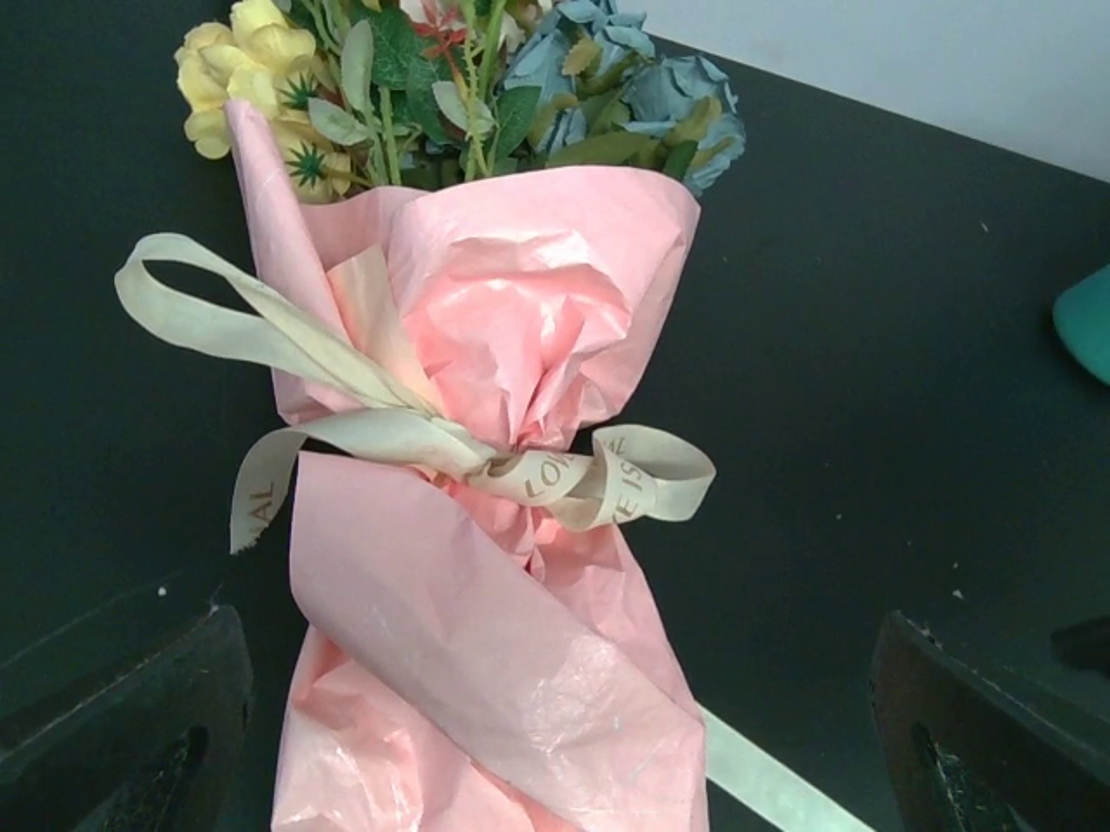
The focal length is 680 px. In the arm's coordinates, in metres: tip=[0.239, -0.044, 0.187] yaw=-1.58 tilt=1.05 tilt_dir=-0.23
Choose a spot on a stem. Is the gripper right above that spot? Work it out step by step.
Stem: pixel (387, 96)
Spot straight below the gripper: (397, 763)
Error right in the picture: about -0.049 m
Error up in the picture: about 0.274 m
Picture right, in the arm's axes = (cos(yaw), sin(yaw)) = (cos(-1.58), sin(-1.58)) = (-0.009, -1.000)
Picture up, in the arm's axes = (-sin(yaw), cos(yaw)) = (1.000, -0.009)
Move = error right * picture right + error up * picture up = -0.049 * (-0.009, -1.000) + 0.274 * (1.000, -0.009) = (0.274, 0.047) m
New position = tip + move = (0.239, -0.044) + (0.274, 0.047) = (0.513, 0.003) m
Length of the move = sqrt(0.274^2 + 0.047^2) = 0.278 m
Lined up (within 0.02 m)? 0.278 >= 0.02, so no
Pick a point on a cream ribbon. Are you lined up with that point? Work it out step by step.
Cream ribbon: pixel (394, 423)
Spot straight below the gripper: (397, 763)
Error right in the picture: about -0.020 m
Error up in the picture: about 0.103 m
Picture right, in the arm's axes = (cos(yaw), sin(yaw)) = (cos(-1.58), sin(-1.58)) = (-0.009, -1.000)
Picture up, in the arm's axes = (-sin(yaw), cos(yaw)) = (1.000, -0.009)
Move = error right * picture right + error up * picture up = -0.020 * (-0.009, -1.000) + 0.103 * (1.000, -0.009) = (0.103, 0.019) m
New position = tip + move = (0.239, -0.044) + (0.103, 0.019) = (0.342, -0.025) m
Length of the move = sqrt(0.103^2 + 0.019^2) = 0.105 m
Lined up (within 0.02 m)? 0.105 >= 0.02, so no
